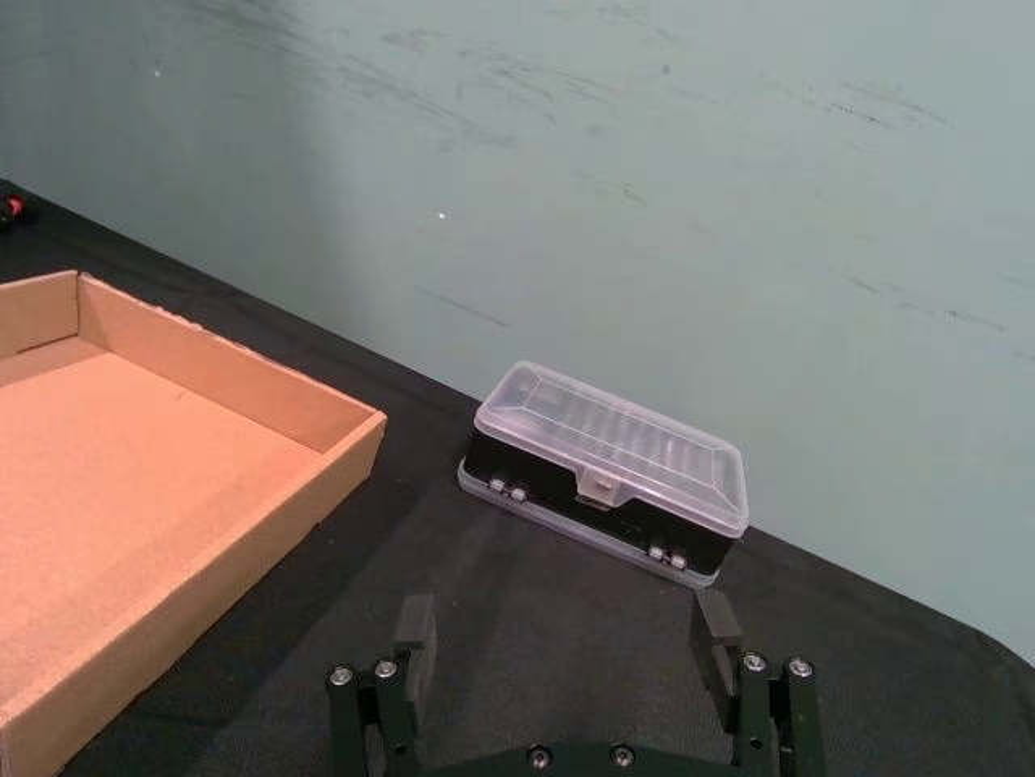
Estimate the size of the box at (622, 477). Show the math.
Physical size ≈ 15.2 cm
Endpoints: (476, 417), (745, 529)
Apparent size = √((745 − 476)² + (529 − 417)²) = 291 px
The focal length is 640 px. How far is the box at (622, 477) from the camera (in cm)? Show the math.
Distance = focal length × physical size ÷ apparent size = 640 × 15.2 ÷ 291 = 33.4 cm
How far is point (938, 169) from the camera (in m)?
0.534
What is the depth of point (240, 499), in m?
0.299
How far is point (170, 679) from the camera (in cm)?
21.6
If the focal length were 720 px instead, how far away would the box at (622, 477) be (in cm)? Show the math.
Distance = focal length × physical size ÷ apparent size = 720 × 15.2 ÷ 291 = 37.6 cm
